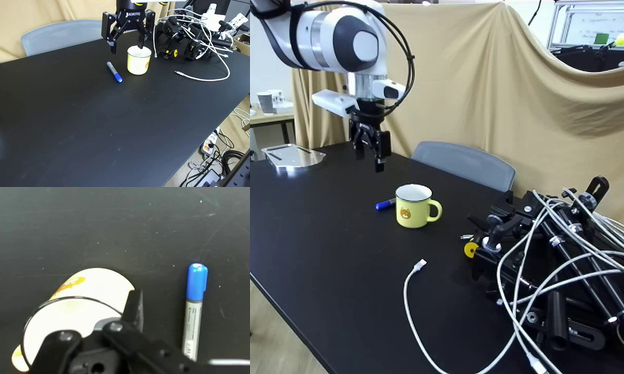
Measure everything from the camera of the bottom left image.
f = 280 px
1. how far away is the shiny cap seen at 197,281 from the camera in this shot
Somewhere near 0.28 meters.
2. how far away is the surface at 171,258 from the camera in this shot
Somewhere near 0.30 meters.
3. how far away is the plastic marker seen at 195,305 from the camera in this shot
Somewhere near 0.30 meters.
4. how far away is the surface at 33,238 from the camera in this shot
Somewhere near 0.30 meters.
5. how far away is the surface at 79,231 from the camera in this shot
Somewhere near 0.30 meters.
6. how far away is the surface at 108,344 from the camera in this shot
Somewhere near 0.11 meters.
